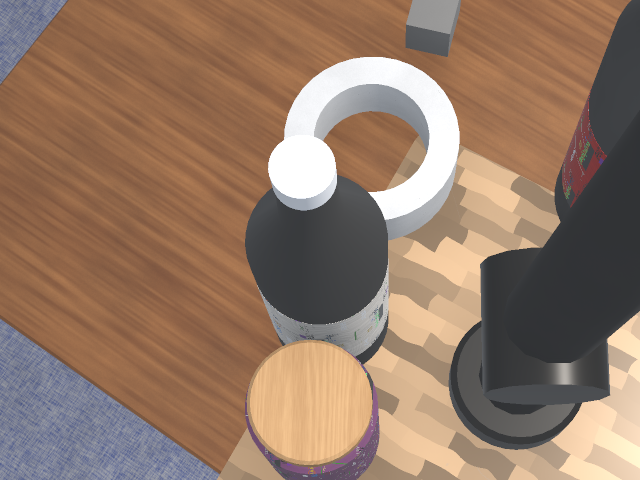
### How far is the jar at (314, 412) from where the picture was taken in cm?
70.3 cm.

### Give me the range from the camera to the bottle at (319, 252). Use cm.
62.9 cm.

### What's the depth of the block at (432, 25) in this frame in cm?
87.1 cm.

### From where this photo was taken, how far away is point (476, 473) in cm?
82.0 cm.

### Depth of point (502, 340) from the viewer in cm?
64.8 cm.

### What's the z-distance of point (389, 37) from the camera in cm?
91.1 cm.

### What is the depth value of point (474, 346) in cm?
80.8 cm.

